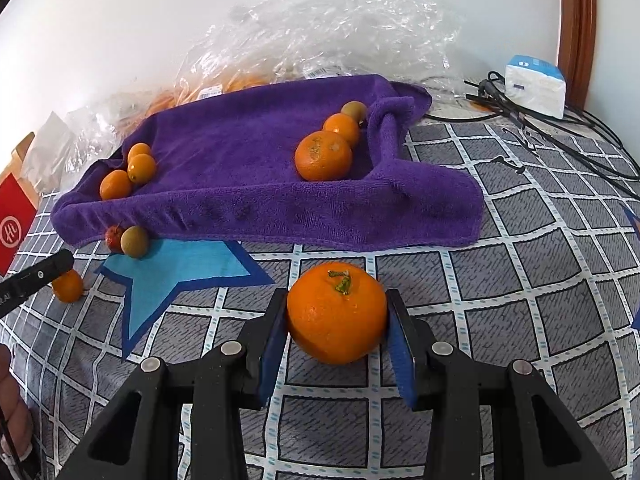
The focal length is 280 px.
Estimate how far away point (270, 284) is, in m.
0.15
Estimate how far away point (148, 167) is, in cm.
23.1
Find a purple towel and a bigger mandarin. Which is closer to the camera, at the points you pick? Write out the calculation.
Purple towel: at (242, 144), depth ≈ 25.9 cm
Bigger mandarin: at (337, 309), depth ≈ 9.2 cm
Depths: 9.2 < 25.9
Closer to the camera: bigger mandarin
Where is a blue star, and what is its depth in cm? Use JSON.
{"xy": [173, 267], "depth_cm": 16.5}
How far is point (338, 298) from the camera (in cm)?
9.4
